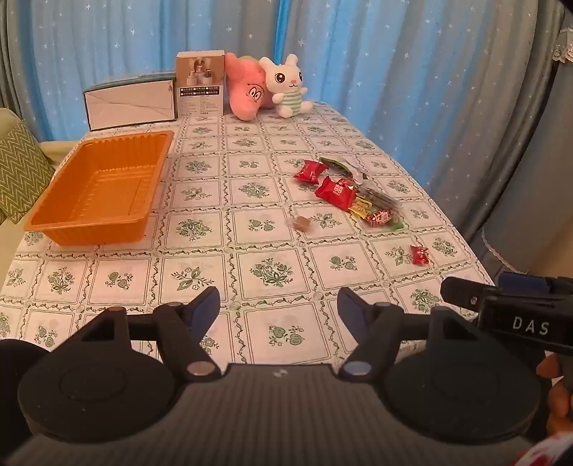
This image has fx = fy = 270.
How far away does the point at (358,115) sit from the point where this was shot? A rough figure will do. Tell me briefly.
101 cm.
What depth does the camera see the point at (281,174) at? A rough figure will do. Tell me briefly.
Looks like 51 cm.
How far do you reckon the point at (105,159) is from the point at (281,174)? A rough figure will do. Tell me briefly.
Estimated: 38 cm.
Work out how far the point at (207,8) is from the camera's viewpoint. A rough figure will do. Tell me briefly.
It's roughly 69 cm from the lens.
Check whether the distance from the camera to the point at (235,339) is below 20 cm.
No.
